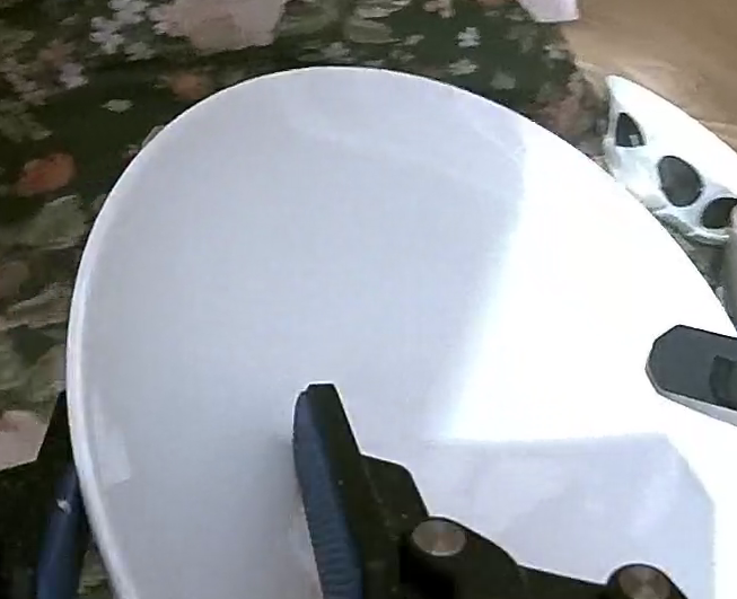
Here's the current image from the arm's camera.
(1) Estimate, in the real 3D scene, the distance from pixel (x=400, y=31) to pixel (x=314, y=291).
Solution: Around 7.9 inches
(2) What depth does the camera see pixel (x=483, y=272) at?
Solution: Around 7.2 inches
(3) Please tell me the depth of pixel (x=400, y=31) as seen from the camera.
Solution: Around 12.1 inches
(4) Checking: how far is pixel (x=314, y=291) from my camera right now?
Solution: Around 6.0 inches
